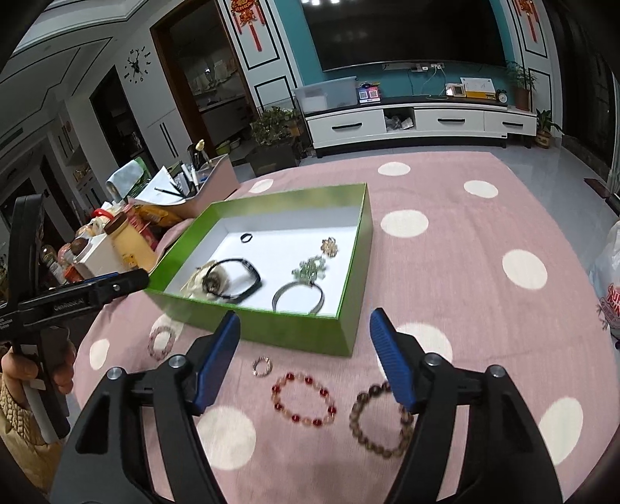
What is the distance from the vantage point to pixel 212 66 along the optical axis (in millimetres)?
2891

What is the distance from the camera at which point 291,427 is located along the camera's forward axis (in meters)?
0.17

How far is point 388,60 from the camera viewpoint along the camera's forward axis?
1.35m

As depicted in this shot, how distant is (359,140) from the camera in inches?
65.80

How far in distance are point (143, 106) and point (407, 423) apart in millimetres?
3355

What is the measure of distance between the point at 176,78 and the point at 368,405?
3.01 metres

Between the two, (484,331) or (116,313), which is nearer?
(484,331)

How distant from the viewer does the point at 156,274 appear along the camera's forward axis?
291 millimetres

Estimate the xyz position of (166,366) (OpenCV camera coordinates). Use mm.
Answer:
(-50, 41, 68)

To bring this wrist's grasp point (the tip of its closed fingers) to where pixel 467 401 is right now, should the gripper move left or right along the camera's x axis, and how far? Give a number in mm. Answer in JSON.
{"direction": "right", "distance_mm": 56}

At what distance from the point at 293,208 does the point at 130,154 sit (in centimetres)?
421.6

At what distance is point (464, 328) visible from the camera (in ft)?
0.61

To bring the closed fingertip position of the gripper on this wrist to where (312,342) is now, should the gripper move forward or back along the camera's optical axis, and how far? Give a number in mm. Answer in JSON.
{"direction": "forward", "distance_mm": 72}

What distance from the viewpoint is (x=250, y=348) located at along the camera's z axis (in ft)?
0.80

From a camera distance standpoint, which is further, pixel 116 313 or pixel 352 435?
pixel 116 313

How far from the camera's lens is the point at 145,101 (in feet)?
6.34

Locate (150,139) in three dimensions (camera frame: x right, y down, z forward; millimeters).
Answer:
(-1979, -1426, 2308)

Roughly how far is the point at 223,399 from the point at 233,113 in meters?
3.86

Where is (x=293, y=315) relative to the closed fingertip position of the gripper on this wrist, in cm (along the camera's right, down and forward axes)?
(-1.1, 1.0, 4.3)

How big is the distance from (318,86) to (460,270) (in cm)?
173.9

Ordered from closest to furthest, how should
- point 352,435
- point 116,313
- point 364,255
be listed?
point 352,435, point 364,255, point 116,313

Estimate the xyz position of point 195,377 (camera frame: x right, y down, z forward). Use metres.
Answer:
(-0.038, 0.044, 0.068)

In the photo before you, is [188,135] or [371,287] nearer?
[371,287]

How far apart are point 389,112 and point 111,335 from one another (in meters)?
2.02

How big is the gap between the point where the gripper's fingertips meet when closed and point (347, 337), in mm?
75

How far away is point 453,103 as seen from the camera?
124.9cm

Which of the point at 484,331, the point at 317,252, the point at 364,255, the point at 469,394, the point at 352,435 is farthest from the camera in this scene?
the point at 317,252
